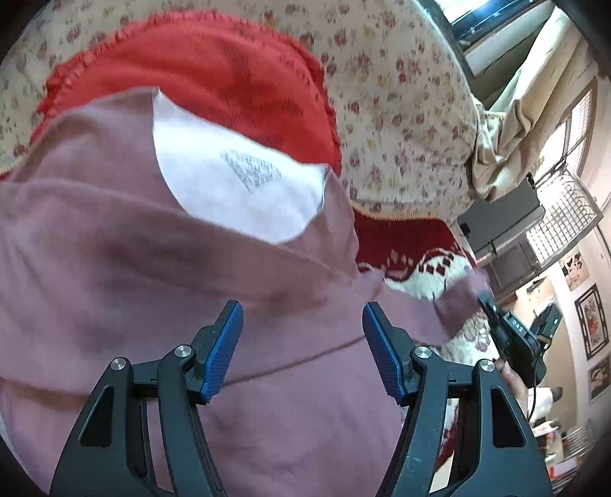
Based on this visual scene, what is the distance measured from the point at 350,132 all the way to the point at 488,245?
103.4 cm

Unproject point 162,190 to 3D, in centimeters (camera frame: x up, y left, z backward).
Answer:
(4.0, 9.3, -13.3)

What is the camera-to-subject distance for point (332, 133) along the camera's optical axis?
10.64 inches

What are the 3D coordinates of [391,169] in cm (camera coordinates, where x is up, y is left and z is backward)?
(17.2, -18.9, -45.3)

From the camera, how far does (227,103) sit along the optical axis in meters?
0.171

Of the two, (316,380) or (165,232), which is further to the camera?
(316,380)

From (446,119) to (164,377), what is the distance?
66.6 centimetres

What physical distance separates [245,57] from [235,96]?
4.5cm

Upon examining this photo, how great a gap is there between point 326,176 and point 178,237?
16.8cm

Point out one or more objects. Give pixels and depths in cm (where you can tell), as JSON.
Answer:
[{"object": "window grille", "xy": [561, 218]}, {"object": "white inner neck panel", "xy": [233, 191], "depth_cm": 16.9}, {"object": "beige cloth", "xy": [523, 126]}, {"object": "floral cream backrest", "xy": [401, 111], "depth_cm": 40.4}, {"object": "red cushion", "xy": [214, 73], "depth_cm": 15.2}, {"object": "dark cabinet", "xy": [504, 222]}]

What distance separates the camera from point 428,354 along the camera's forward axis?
0.072 meters

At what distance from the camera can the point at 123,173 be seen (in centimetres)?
11.4

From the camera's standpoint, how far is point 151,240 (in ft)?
0.420

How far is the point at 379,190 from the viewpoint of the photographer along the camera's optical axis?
1.466 ft

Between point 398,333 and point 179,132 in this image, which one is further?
point 179,132

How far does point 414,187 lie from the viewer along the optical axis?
511mm

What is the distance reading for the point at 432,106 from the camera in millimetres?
404
